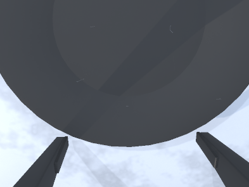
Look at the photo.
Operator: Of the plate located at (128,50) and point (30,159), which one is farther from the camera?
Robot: Point (30,159)
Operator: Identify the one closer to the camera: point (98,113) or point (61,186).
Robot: Point (98,113)
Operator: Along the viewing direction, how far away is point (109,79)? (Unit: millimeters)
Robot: 138 millimeters
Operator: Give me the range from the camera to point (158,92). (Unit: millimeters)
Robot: 143 millimeters
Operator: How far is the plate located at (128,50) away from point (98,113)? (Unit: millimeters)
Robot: 43 millimeters
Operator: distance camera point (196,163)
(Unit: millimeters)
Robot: 180 millimeters
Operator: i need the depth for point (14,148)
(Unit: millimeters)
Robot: 167 millimeters
